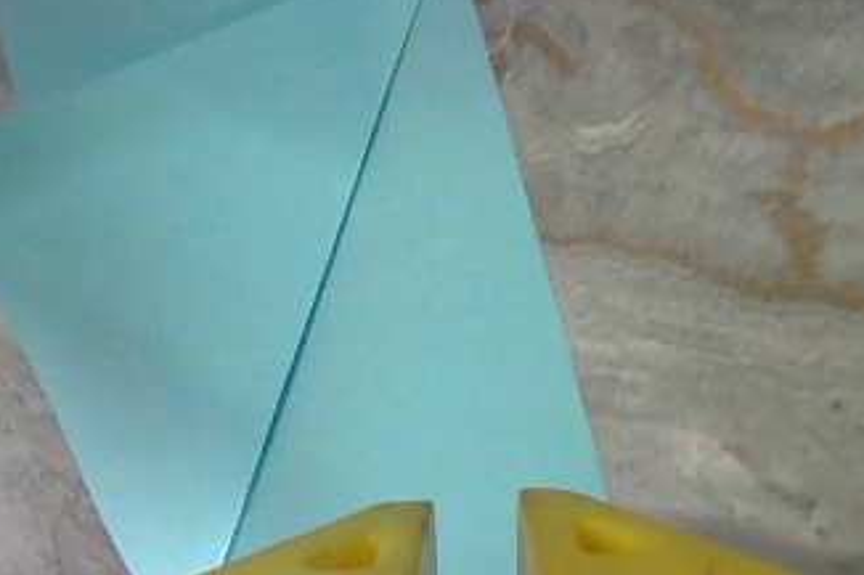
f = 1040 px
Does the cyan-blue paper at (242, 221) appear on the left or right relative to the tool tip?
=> For alignment with the cyan-blue paper at (242, 221), the direction of travel is left.
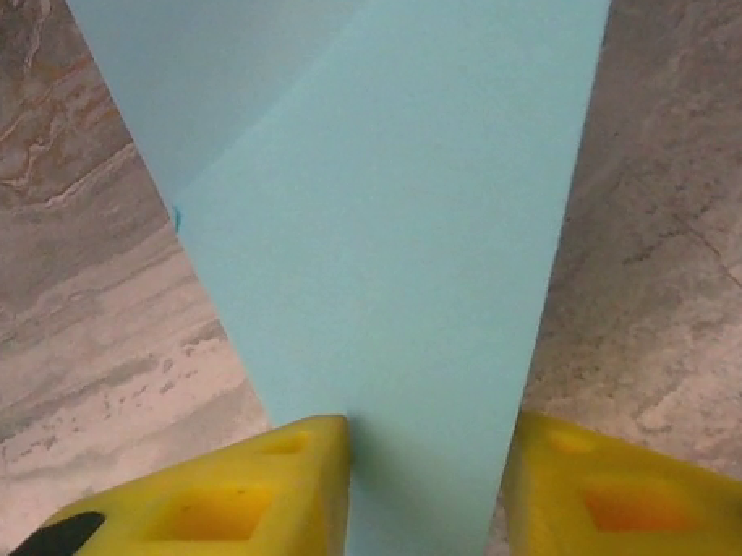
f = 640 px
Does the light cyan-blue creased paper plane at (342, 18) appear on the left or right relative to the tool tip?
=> For alignment with the light cyan-blue creased paper plane at (342, 18), the direction of travel is left.
